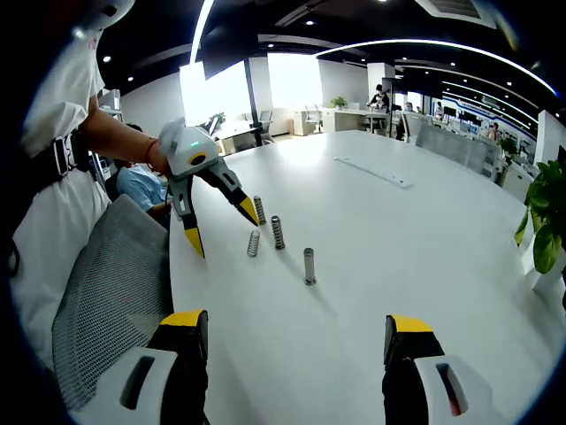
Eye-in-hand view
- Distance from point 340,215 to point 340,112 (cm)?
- Approximately 383.6 cm.
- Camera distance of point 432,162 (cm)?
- Its depth is about 61.9 cm.
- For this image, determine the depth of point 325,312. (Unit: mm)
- Maybe 208 mm.
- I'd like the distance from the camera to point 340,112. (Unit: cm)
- That's 325.7 cm.
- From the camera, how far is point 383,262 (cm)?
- 25.7 cm from the camera.
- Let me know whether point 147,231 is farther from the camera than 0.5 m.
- no
